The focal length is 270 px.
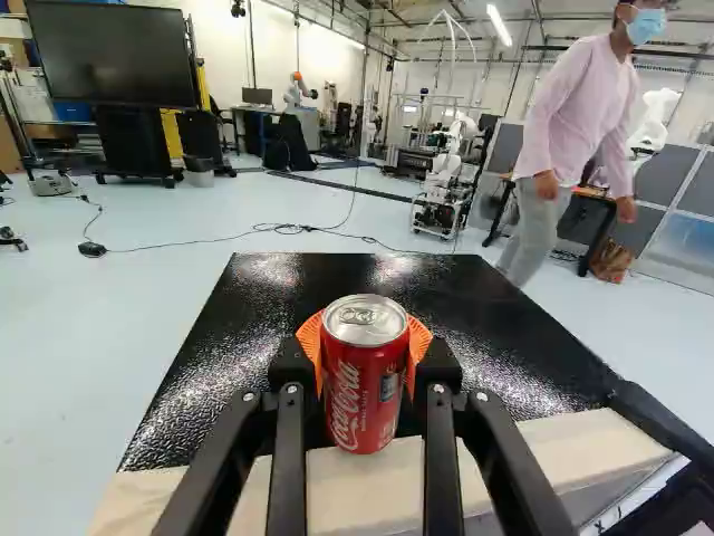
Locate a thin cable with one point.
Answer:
(300, 229)

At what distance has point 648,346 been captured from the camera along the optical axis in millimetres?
1649

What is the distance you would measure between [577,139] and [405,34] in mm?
7379

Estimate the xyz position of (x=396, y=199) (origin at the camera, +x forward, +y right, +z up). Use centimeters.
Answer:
(418.2, 48.5, 129.1)

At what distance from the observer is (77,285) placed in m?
1.54

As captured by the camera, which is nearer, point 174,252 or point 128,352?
point 128,352

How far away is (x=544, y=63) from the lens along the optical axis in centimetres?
587.1

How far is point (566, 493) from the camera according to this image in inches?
7.58

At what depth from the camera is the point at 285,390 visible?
0.409ft

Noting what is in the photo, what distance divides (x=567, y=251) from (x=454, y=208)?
1.46 meters

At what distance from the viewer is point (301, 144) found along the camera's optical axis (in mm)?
5029

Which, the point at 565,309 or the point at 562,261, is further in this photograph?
the point at 562,261

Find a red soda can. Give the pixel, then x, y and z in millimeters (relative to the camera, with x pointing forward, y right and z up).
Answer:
[366, 380], at (162, 0, -60)

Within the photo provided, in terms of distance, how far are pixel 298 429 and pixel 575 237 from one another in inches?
145.62

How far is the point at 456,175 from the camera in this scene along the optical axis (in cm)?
269.3

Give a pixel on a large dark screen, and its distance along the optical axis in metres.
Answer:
(106, 57), 2.551 metres

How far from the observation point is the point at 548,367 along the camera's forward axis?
30.5cm

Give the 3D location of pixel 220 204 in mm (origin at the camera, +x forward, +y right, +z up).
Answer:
(3043, -1664, 878)

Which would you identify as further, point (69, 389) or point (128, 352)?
point (128, 352)

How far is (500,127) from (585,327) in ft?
7.26
